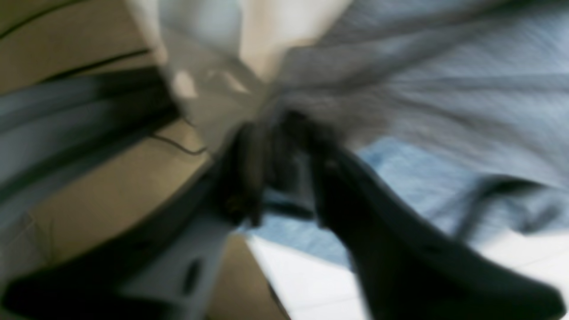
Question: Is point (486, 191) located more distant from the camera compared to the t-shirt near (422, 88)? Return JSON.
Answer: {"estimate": true}

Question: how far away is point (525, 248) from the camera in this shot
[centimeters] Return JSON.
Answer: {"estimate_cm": 17.4}

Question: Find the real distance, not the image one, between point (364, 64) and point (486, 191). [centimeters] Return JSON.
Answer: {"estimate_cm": 10.7}

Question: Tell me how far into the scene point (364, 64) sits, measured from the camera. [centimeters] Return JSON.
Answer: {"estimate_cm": 11.6}

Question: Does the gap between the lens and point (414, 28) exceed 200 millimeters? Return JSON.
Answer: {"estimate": false}

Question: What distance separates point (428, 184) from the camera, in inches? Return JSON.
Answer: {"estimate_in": 5.6}

